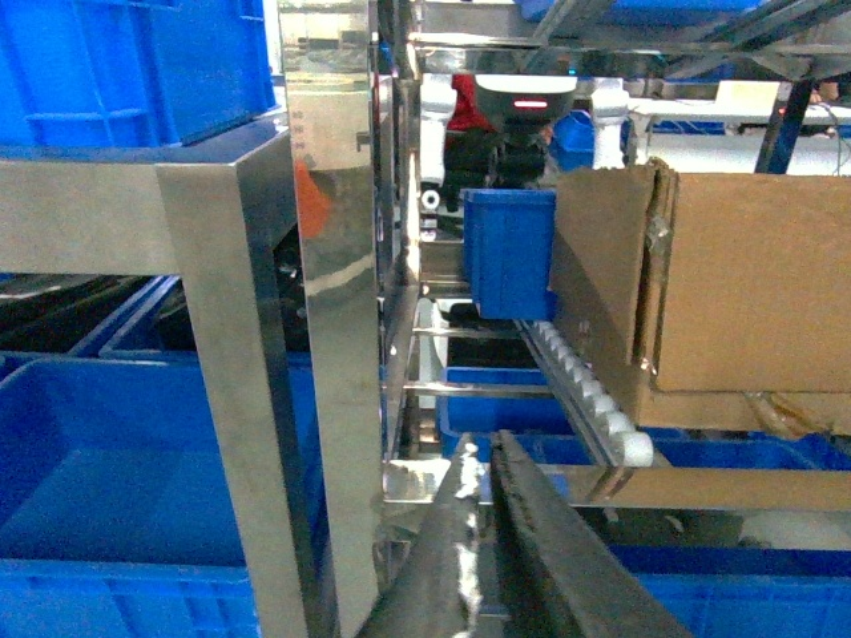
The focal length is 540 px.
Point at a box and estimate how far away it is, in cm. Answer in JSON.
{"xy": [701, 286], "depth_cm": 38.3}
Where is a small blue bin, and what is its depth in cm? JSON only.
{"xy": [509, 225], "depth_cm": 73.2}
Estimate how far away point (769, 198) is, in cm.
36.9
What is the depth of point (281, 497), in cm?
33.2
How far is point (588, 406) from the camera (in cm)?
49.2
